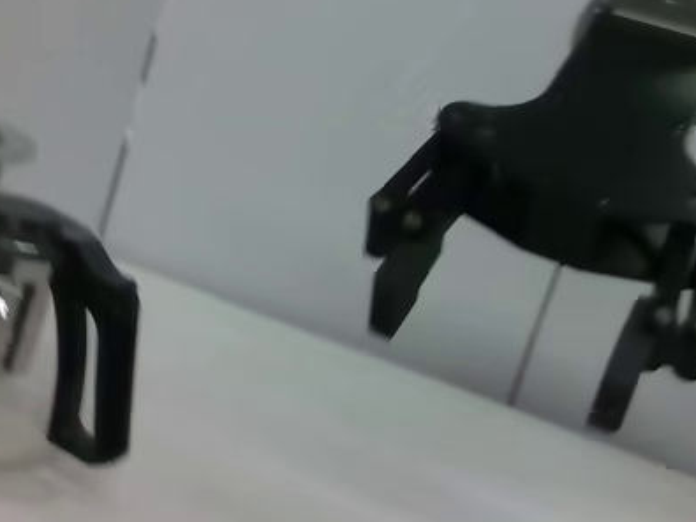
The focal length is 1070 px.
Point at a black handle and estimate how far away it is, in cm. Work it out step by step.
Pixel: (87, 284)
Edges: (91, 462), (96, 237)
Size in the image = √((96 − 91)² + (462 − 237)²) = 225 px
True size ≈ 10.7 cm
Depth = focal length × true size / size in the image = 1070 × 10.7 / 225 = 50.9 cm
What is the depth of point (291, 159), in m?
0.91
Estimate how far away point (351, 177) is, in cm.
89.8
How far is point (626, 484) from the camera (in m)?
0.77
